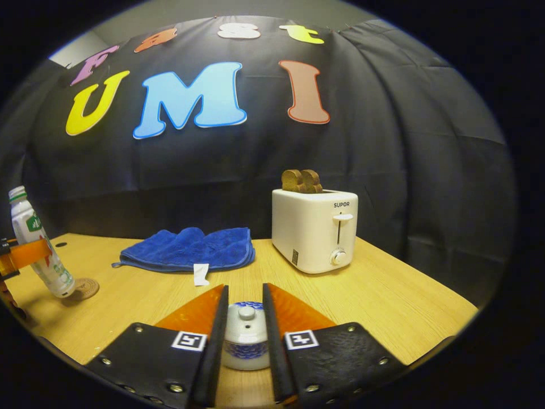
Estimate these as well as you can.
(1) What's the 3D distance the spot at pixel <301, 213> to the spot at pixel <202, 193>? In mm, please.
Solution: roughly 301 millimetres
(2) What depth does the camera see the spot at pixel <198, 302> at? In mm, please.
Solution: roughly 102 millimetres
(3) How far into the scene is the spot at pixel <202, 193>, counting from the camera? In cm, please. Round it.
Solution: roughly 48 centimetres
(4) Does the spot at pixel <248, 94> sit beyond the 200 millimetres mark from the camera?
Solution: yes
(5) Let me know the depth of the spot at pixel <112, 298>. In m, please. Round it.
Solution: roughly 0.17 metres
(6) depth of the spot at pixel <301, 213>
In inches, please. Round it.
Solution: roughly 12 inches
